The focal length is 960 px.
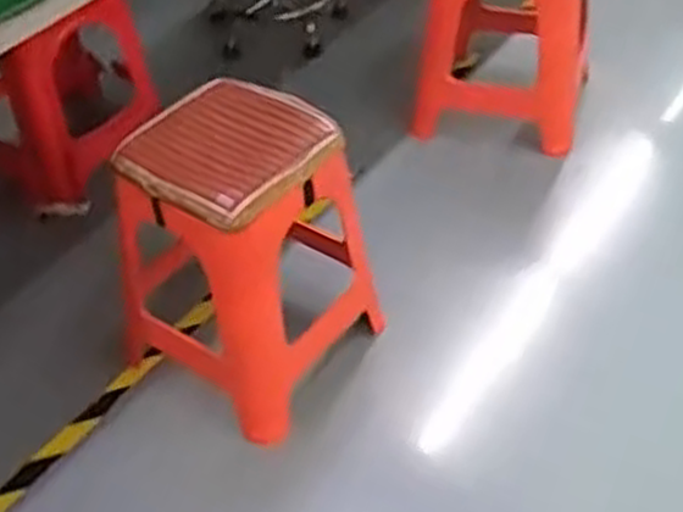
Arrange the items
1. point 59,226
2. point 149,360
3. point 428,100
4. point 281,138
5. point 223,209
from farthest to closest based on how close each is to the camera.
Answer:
point 428,100, point 59,226, point 149,360, point 281,138, point 223,209

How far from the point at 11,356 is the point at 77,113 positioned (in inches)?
27.74

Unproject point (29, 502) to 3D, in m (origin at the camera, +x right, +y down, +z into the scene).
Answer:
(-0.529, 0.419, 1.611)

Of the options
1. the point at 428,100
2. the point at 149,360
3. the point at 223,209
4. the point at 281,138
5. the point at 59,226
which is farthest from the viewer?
the point at 428,100

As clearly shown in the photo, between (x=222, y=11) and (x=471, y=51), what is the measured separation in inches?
28.15

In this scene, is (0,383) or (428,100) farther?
(428,100)

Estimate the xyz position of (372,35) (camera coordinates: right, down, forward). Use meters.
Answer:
(0.087, -0.616, 2.681)

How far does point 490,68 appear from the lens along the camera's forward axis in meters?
2.68

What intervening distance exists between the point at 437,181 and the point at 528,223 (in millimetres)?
254

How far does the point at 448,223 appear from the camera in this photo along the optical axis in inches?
94.37

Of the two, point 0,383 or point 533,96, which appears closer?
point 0,383

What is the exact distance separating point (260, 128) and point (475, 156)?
2.885ft

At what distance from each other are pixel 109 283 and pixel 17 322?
0.633 feet

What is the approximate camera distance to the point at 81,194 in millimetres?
2108

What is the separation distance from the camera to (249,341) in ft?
5.30

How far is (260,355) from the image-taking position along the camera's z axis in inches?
64.06

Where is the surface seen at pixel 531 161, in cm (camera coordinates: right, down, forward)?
(46.2, -23.0, 234.5)

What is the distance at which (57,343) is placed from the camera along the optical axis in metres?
1.91

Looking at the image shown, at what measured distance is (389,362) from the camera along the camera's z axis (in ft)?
8.01

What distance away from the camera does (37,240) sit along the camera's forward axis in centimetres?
203.2

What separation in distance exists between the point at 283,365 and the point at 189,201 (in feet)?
1.20

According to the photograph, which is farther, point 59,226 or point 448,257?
point 448,257

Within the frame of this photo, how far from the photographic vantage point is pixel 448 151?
234.5 cm
